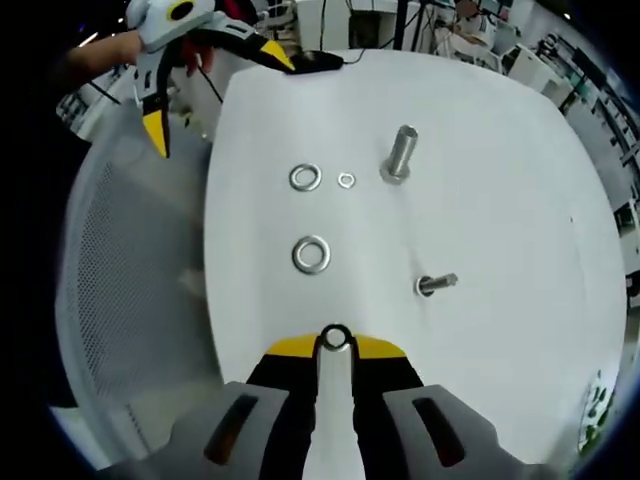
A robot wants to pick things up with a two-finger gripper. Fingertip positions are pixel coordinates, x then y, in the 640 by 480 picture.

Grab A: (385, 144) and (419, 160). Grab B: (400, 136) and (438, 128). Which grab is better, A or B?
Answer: A

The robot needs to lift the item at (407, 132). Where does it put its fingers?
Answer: [[377, 135], [426, 174]]

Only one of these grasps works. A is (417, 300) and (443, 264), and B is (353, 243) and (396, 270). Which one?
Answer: A

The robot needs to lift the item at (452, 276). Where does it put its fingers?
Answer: [[430, 265], [438, 302]]

